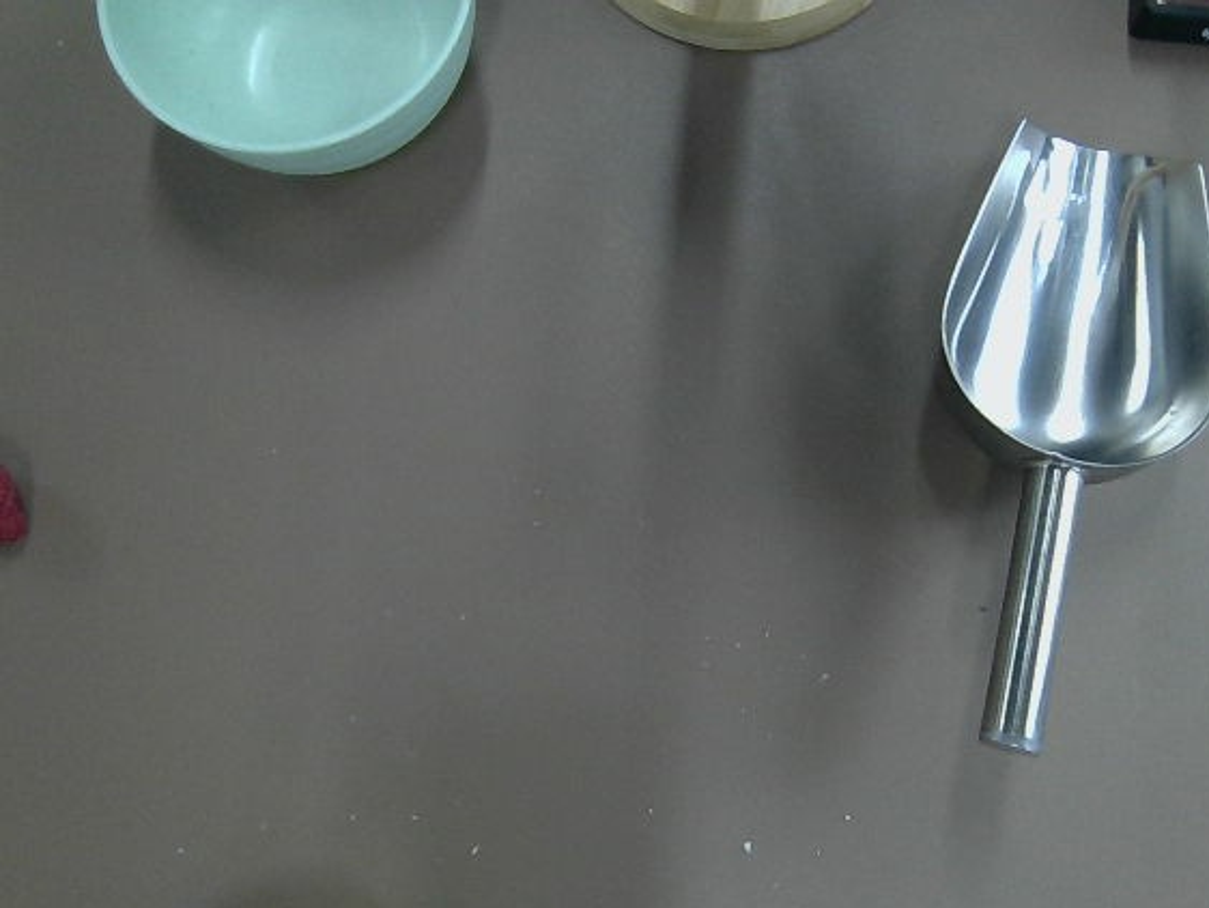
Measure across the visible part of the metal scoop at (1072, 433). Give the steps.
Real size: about 7.3 cm
Edges: (981, 442), (1208, 420)
Size in the image = sqrt((1208 - 981)^2 + (442 - 420)^2) = 228 px
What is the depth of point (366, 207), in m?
0.39
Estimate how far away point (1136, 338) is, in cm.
35.4
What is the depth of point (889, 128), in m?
0.40
